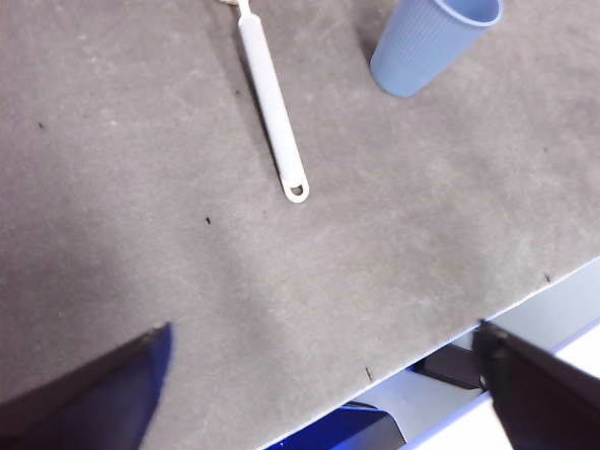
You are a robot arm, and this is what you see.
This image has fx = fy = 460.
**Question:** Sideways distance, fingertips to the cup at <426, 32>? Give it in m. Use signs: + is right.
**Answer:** +0.083

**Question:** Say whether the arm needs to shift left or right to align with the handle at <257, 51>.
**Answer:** left

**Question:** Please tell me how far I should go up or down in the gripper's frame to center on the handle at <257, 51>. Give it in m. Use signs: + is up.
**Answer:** +0.087

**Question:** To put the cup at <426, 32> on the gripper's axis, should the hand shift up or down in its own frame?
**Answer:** up

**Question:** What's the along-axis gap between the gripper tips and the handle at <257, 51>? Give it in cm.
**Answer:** 30.3

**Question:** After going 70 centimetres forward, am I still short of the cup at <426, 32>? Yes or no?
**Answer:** no

